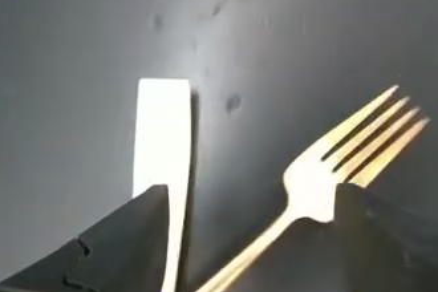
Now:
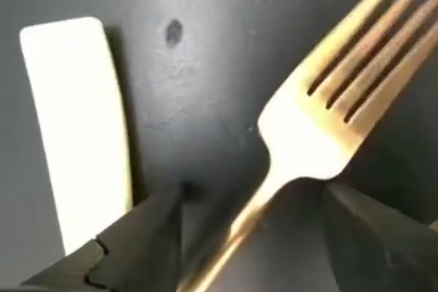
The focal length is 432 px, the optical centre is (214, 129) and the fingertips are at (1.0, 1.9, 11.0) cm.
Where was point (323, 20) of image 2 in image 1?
[339, 111]
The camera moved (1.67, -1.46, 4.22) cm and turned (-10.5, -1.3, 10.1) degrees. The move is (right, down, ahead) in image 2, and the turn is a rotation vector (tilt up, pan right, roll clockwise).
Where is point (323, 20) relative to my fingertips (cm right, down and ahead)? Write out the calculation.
In image 1: (339, 111)
Lens distortion: small
With the camera's turn undone = (339, 111) rotated by (10.5, 1.3, -10.1) degrees = (341, 7)
Shift in x = 341 − 323 = 18 px
Pixels from centre = 341 − 214 = 127 px
Depth = (focal length × move right − pixels from centre × move ahead) / shift = (432 × 1.67 − 127 × 4.22) / 18 = (721.44 − 535.94) / 18 = 185.5 / 18 = 10.3 cm
Right of the camera = (x − centre x) × depth / focal length = (323 − 214) × 10.3 / 432 = 2.6 cm
Down from the camera = (y − centre y) × depth / focal length = (20 − 129) × 10.3 / 432 = -2.6 cm
From the fingertips = (right, down, depth) − fingertips = (2.6, -2.6, 10.3) − (1.0, 1.9, 11.0) = (1.6, -4.5, -0.7) cm
Is that point where the fingertips would close? no
